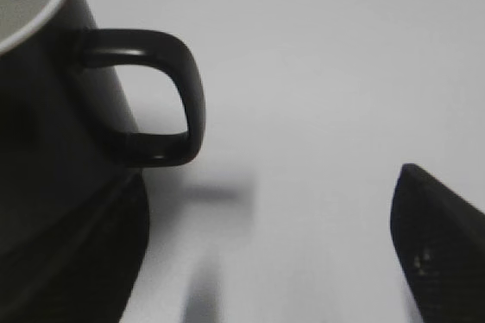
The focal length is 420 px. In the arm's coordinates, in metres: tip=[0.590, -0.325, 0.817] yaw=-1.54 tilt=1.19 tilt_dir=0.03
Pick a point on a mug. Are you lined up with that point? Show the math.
Mug: pixel (40, 111)
Spot straight below the gripper: (270, 267)
Error right in the image ≈ -0.063 m
Error up in the image ≈ 0.014 m
Image right, in the arm's axes = (cos(yaw), sin(yaw)) = (cos(-1.54), sin(-1.54)) = (0.031, -1.000)
Image up, in the arm's axes = (-sin(yaw), cos(yaw)) = (1.000, 0.031)
Move = error right * image right + error up * image up = -0.063 * (0.031, -1.000) + 0.014 * (1.000, 0.031) = (0.012, 0.063) m
Target = tip + move = (0.590, -0.325) + (0.012, 0.063) = (0.602, -0.262) m
Length of the move = sqrt(0.012^2 + 0.063^2) = 0.064 m
Lined up (within 0.02 m)? 0.064 >= 0.02, so no
